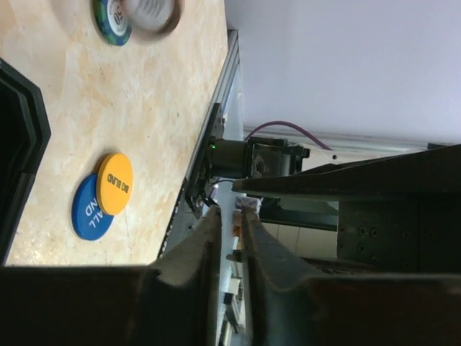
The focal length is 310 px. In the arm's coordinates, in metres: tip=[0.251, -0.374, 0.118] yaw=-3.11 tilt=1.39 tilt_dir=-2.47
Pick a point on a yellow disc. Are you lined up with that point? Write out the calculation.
Yellow disc: at (114, 184)
Spot straight below the gripper: (230, 213)
Offset right in the image: about 0.062 m (measured in the arm's xy plane; from this camera angle, the point appears left of the landing spot)
Offset up in the image: about -0.010 m (measured in the arm's xy plane; from this camera angle, the point appears above the landing spot)
Image right, in the arm's axes = (cos(yaw), sin(yaw)) = (cos(-3.11), sin(-3.11)) = (-1.000, -0.032)
Image up, in the arm's axes = (-sin(yaw), cos(yaw)) = (0.032, -1.000)
Move = offset right * image right + offset up * image up = 0.062 * (-1.000, -0.032) + (-0.010) * (0.032, -1.000) = (-0.062, 0.008) m
Goal = tip + move = (0.251, -0.374) + (-0.062, 0.008) = (0.189, -0.366) m
Length of the move = sqrt((-0.062)^2 + 0.008^2) = 0.063 m
Lined up (within 0.02 m)? 0.063 >= 0.02, so no
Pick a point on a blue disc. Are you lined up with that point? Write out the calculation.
Blue disc: at (92, 221)
Spot straight below the gripper: (230, 213)
Offset right in the image: about 0.039 m (measured in the arm's xy plane; from this camera angle, the point appears left of the landing spot)
Offset up in the image: about -0.031 m
Image right, in the arm's axes = (cos(yaw), sin(yaw)) = (cos(-3.11), sin(-3.11)) = (-1.000, -0.032)
Image up, in the arm's axes = (-sin(yaw), cos(yaw)) = (0.032, -1.000)
Move = offset right * image right + offset up * image up = 0.039 * (-1.000, -0.032) + (-0.031) * (0.032, -1.000) = (-0.040, 0.030) m
Goal = tip + move = (0.251, -0.374) + (-0.040, 0.030) = (0.211, -0.344) m
Length of the move = sqrt((-0.040)^2 + 0.030^2) = 0.050 m
Lined up (within 0.02 m)? 0.050 >= 0.02, so no
